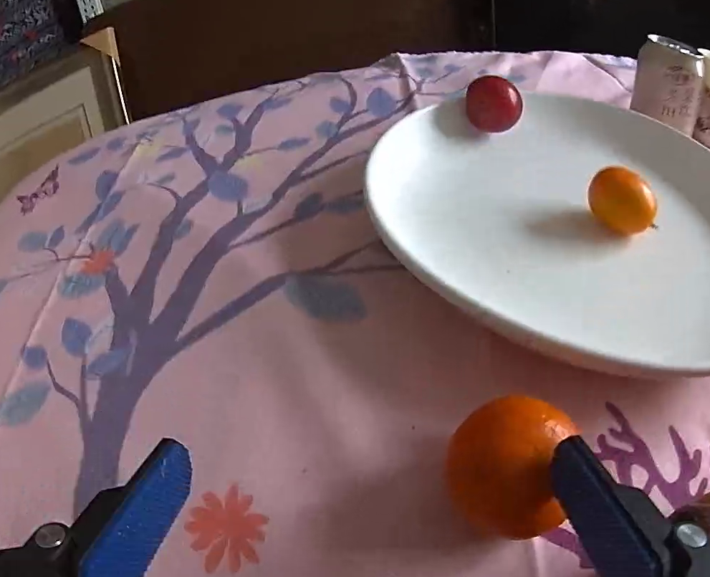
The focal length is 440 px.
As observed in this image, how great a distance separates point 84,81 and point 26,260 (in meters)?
0.769

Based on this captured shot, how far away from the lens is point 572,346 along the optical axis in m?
0.132

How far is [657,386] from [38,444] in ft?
0.937

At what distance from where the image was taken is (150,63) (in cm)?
84.1

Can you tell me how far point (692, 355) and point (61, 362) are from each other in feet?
1.019

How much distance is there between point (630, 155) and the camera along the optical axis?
0.869 feet

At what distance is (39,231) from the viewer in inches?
12.02

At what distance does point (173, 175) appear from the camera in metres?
0.318

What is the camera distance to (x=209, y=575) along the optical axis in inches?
4.84

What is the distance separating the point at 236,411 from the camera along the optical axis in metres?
0.170

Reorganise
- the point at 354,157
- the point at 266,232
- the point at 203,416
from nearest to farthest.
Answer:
the point at 203,416
the point at 266,232
the point at 354,157

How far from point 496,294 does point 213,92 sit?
0.944 meters

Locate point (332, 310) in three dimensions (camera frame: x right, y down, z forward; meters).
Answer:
(-0.010, 0.010, 0.201)

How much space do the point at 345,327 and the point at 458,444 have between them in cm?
8.5

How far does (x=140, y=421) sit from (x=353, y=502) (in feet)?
0.330

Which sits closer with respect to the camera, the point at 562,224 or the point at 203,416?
the point at 203,416

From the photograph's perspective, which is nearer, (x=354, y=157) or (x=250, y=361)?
(x=250, y=361)

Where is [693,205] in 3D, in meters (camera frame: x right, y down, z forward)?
(0.223, -0.060, 0.227)

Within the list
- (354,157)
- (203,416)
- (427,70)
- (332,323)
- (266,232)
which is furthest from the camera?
(427,70)

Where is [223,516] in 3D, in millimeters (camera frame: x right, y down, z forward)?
(-48, 81, 139)

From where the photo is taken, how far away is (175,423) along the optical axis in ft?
0.552

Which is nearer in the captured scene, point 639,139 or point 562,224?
point 562,224

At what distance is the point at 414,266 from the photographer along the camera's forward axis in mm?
169
